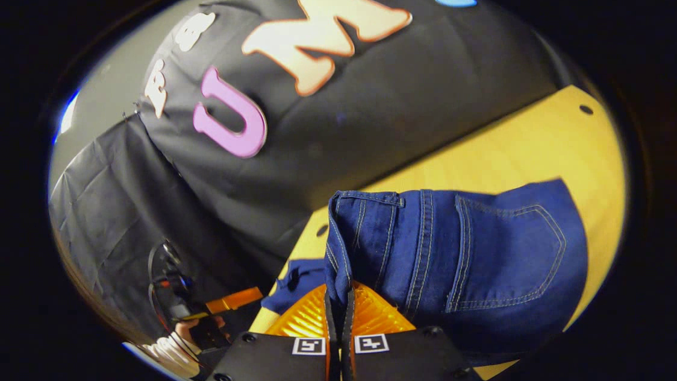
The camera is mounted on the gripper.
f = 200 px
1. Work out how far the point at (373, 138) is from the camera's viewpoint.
17.3 inches
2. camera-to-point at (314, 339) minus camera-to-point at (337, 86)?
-12.6 inches
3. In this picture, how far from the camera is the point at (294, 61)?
13.8 inches
